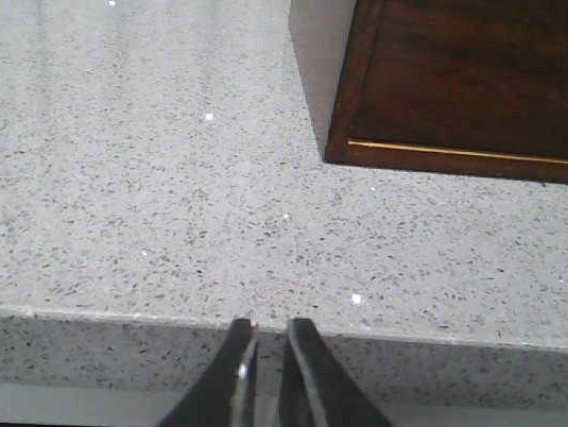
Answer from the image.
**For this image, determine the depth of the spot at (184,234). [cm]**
about 22.5 cm

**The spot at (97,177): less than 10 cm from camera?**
nope

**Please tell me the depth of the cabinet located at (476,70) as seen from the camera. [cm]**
about 25.5 cm

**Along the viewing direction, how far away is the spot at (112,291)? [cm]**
about 19.4 cm

